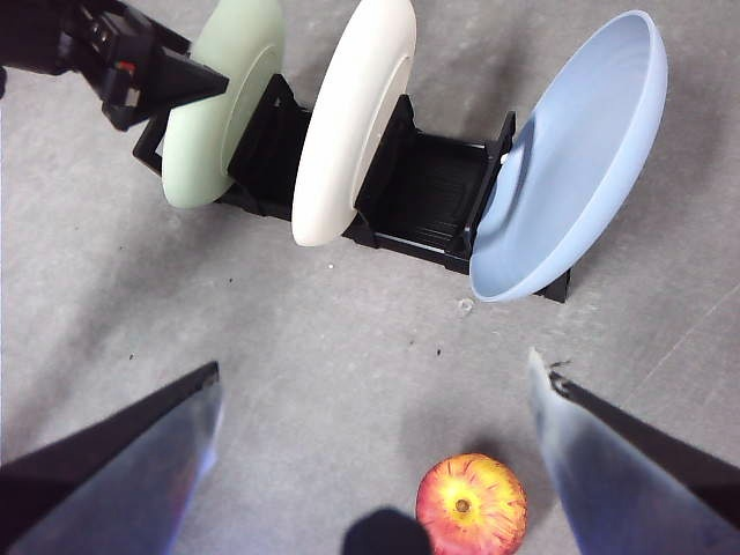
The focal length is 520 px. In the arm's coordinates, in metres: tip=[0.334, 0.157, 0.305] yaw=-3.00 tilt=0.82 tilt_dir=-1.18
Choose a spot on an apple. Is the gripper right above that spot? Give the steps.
Apple: pixel (473, 504)
Where the gripper would land: (469, 457)
Gap right in the picture: about 0.001 m
Gap up in the picture: about -0.027 m
Picture right, in the arm's axes = (cos(yaw), sin(yaw)) = (cos(-3.00), sin(-3.00)) = (-0.990, -0.141)
Picture up, in the arm's axes = (-sin(yaw), cos(yaw)) = (0.141, -0.990)
Move = gap right * picture right + gap up * picture up = 0.001 * (-0.990, -0.141) + (-0.027) * (0.141, -0.990) = (-0.005, 0.027) m
Goal = tip + move = (0.334, 0.157) + (-0.005, 0.027) = (0.329, 0.184) m
Distance to move = sqrt((-0.005)^2 + 0.027^2) = 0.027 m
Lined up (within 0.02 m)? 0.027 >= 0.02, so no
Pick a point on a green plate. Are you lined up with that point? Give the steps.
Green plate: pixel (221, 104)
Where the gripper would land: (469, 457)
Gap right in the picture: about -0.161 m
Gap up in the picture: about 0.248 m
Picture right, in the arm's axes = (cos(yaw), sin(yaw)) = (cos(-3.00), sin(-3.00)) = (-0.990, -0.141)
Picture up, in the arm's axes = (-sin(yaw), cos(yaw)) = (0.141, -0.990)
Move = gap right * picture right + gap up * picture up = -0.161 * (-0.990, -0.141) + 0.248 * (0.141, -0.990) = (0.194, -0.223) m
Goal = tip + move = (0.334, 0.157) + (0.194, -0.223) = (0.528, -0.066) m
Distance to move = sqrt(0.194^2 + (-0.223)^2) = 0.296 m
Lined up (within 0.02 m)? 0.296 >= 0.02, so no
